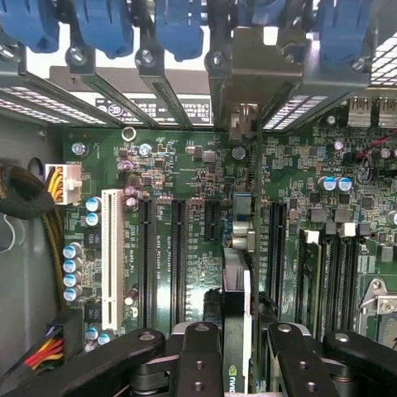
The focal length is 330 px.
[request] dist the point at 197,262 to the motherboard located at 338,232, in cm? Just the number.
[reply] 9.0
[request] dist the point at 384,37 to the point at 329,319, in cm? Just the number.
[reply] 16.9
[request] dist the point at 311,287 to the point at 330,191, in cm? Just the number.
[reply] 6.1
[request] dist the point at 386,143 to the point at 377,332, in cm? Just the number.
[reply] 12.2
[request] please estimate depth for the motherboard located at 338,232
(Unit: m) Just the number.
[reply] 0.194
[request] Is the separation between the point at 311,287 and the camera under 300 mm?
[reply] Yes.
